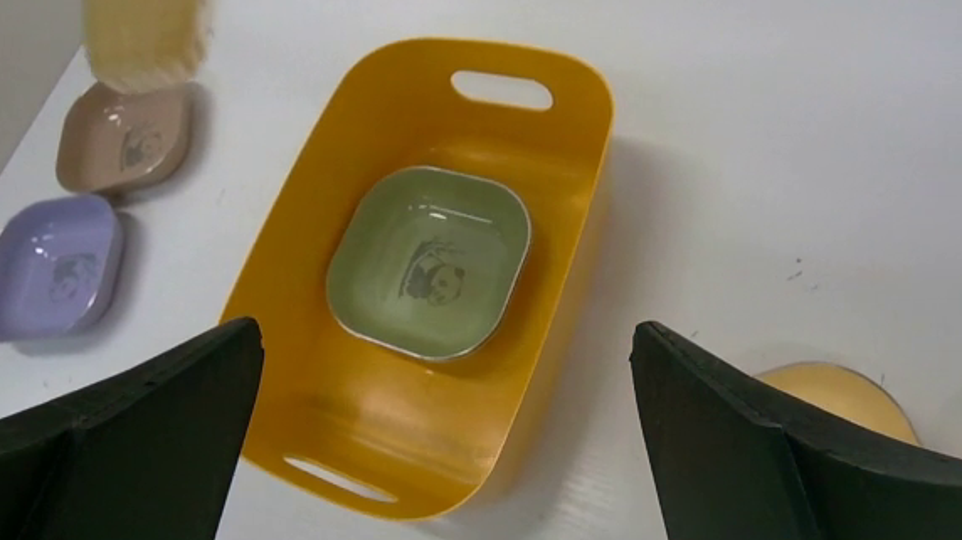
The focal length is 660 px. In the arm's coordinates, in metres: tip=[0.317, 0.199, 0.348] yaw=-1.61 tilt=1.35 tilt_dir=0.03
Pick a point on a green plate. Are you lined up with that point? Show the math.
Green plate: at (429, 256)
Where the gripper would land if lowered vertically: (608, 501)
Gap right in the image ≈ -0.120 m
Gap up in the image ≈ 0.181 m
Image right, in the arm's axes = (cos(yaw), sin(yaw)) = (cos(-1.61), sin(-1.61)) = (-0.039, -0.999)
Image up, in the arm's axes = (-sin(yaw), cos(yaw)) = (0.999, -0.039)
Move = gap right × image right + gap up × image up = -0.120 × (-0.039, -0.999) + 0.181 × (0.999, -0.039) = (0.185, 0.113) m
Goal = tip + move = (0.317, 0.199) + (0.185, 0.113) = (0.502, 0.312) m
Length of the move = √(0.185² + 0.113²) = 0.217 m
Lined up (within 0.02 m)? 0.217 ≥ 0.02, so no
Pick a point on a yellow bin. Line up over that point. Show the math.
Yellow bin: at (377, 431)
Where the gripper would land if lowered vertically: (608, 501)
Gap right in the image ≈ -0.163 m
Gap up in the image ≈ 0.052 m
Image right, in the arm's axes = (cos(yaw), sin(yaw)) = (cos(-1.61), sin(-1.61)) = (-0.039, -0.999)
Image up, in the arm's axes = (-sin(yaw), cos(yaw)) = (0.999, -0.039)
Move = gap right × image right + gap up × image up = -0.163 × (-0.039, -0.999) + 0.052 × (0.999, -0.039) = (0.058, 0.161) m
Goal = tip + move = (0.317, 0.199) + (0.058, 0.161) = (0.375, 0.360) m
Length of the move = √(0.058² + 0.161²) = 0.171 m
Lined up before moving (within 0.02 m)? 0.171 ≥ 0.02, so no
